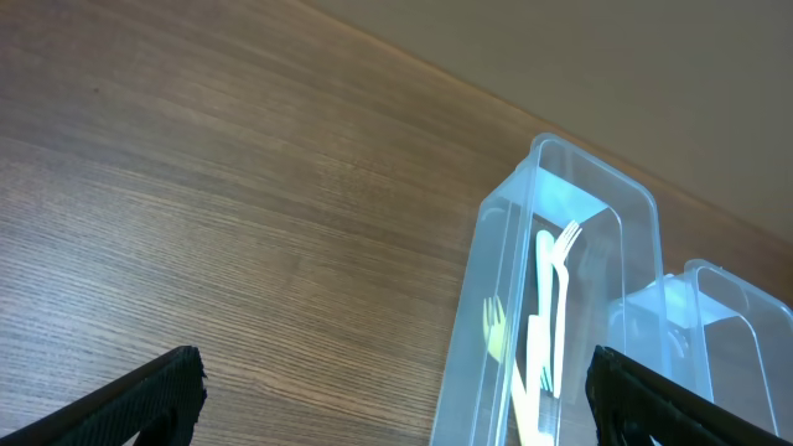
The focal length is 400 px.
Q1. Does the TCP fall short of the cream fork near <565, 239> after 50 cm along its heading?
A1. no

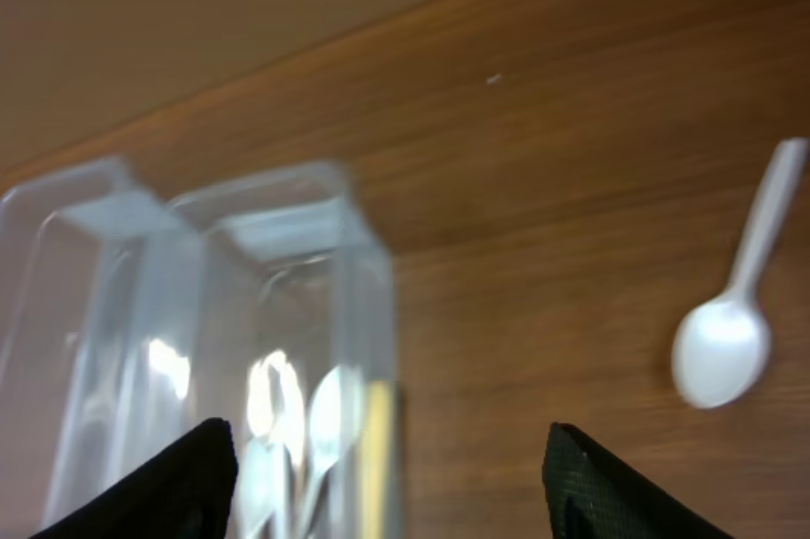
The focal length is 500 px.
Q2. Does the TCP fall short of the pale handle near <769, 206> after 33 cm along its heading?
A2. no

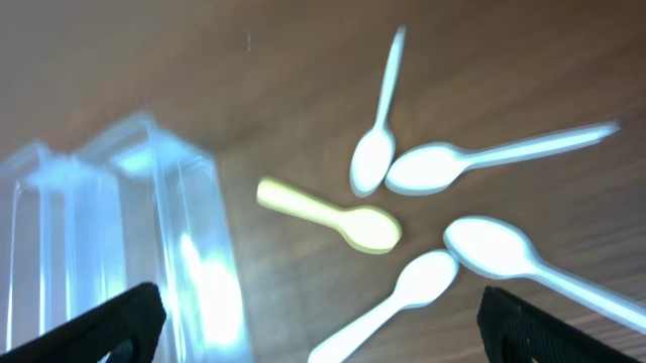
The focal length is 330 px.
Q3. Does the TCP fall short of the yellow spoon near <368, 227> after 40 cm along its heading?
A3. no

